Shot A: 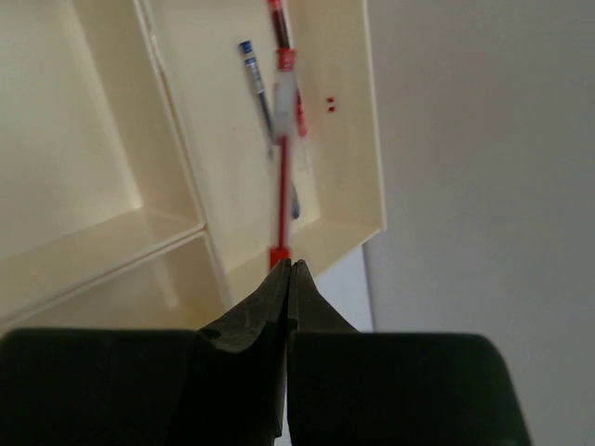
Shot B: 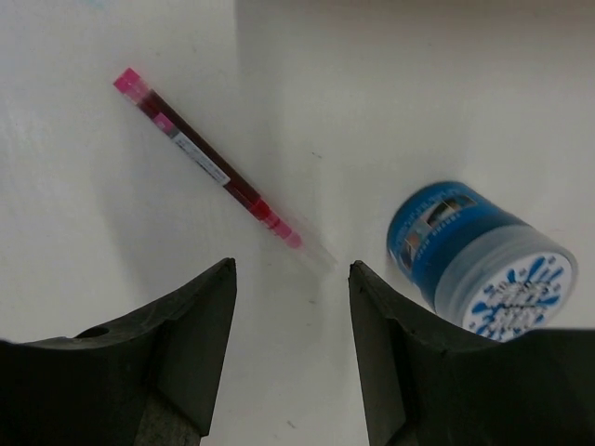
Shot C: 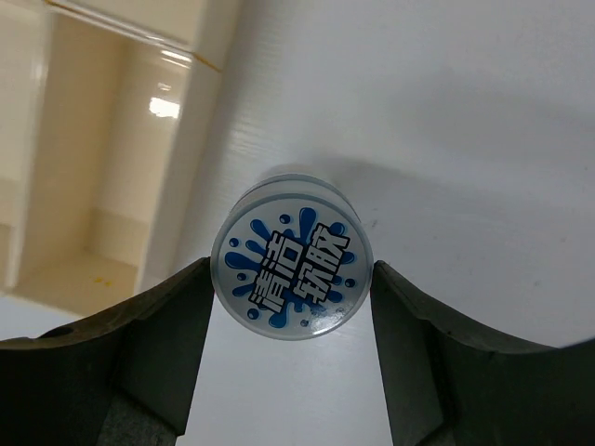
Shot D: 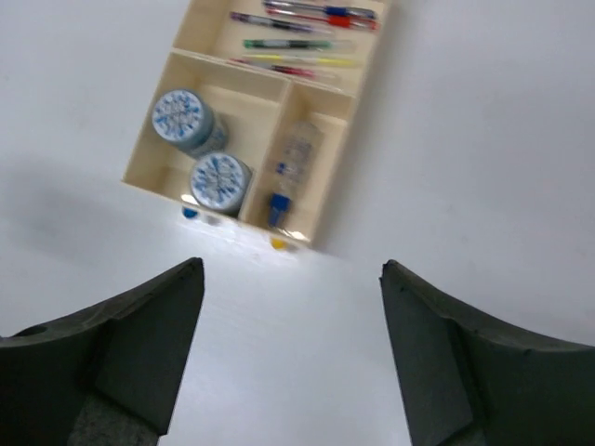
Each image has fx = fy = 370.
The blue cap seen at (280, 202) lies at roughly 424 mm from the camera.
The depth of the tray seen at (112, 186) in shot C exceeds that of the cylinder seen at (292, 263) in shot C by 132 mm.
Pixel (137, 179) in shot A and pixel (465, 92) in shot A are 249 mm apart.
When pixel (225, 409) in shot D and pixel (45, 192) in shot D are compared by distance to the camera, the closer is pixel (225, 409) in shot D.
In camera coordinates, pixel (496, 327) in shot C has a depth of 303 mm.
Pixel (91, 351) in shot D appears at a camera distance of 72 mm.
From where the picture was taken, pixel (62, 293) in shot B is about 181 mm away.
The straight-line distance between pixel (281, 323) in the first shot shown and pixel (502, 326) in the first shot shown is 330 mm.
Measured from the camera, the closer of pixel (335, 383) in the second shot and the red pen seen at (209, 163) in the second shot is the red pen seen at (209, 163) in the second shot.
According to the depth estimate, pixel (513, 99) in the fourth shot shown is 422 mm from the camera.
